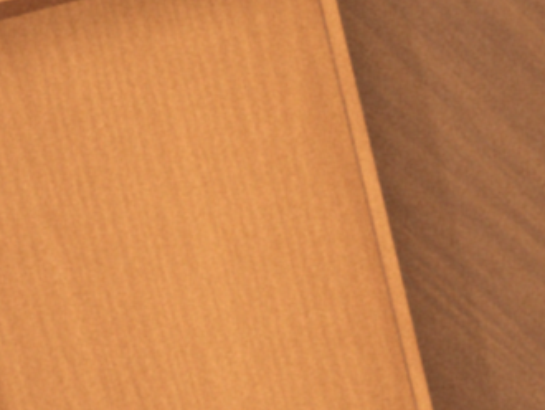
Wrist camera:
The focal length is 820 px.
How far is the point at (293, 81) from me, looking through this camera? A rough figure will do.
roughly 25 centimetres
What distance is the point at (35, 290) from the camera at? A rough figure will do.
roughly 26 centimetres
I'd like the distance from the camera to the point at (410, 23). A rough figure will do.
roughly 25 centimetres
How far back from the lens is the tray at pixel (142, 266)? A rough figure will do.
roughly 25 centimetres
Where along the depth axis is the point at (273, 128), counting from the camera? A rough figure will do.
roughly 25 centimetres
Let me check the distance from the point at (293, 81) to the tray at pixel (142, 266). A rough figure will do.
roughly 7 centimetres
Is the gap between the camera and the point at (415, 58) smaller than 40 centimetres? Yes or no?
yes
